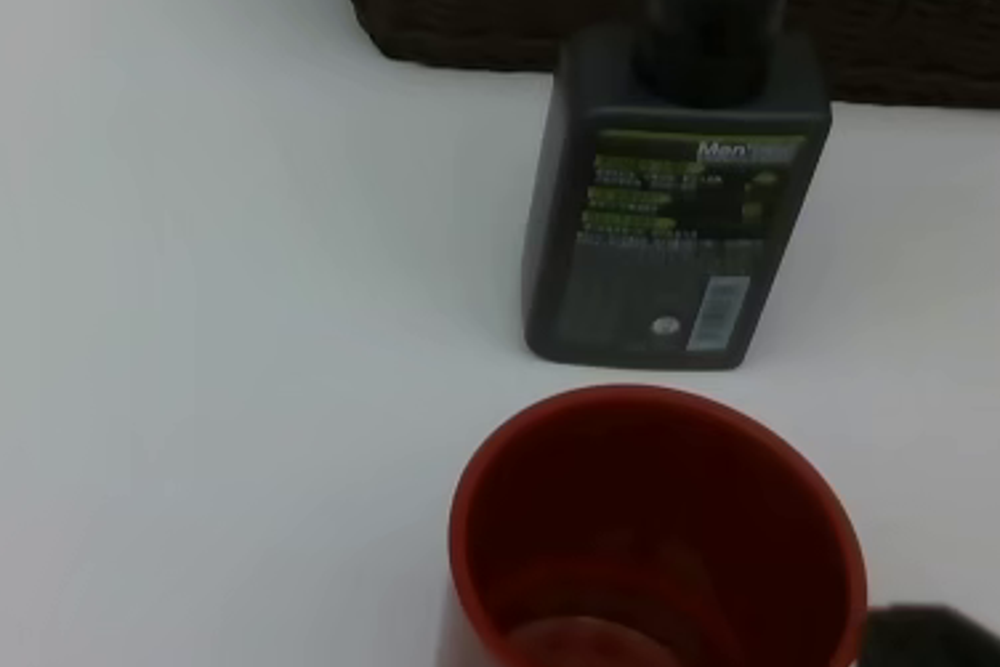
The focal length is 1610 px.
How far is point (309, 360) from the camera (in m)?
0.474
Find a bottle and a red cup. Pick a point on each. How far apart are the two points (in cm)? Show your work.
Bottle: pixel (687, 118), depth ≈ 39.8 cm
Red cup: pixel (658, 604), depth ≈ 40.4 cm
Gap across the image ≈ 12.1 cm
Depth gap = 40.4 − 39.8 = 0.6 cm
Straight-line distance = √(gap across the image² + depth gap²) = √(12.1² + 0.6²) = 12.1 cm
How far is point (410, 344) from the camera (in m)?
0.478
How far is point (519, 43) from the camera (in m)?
0.535
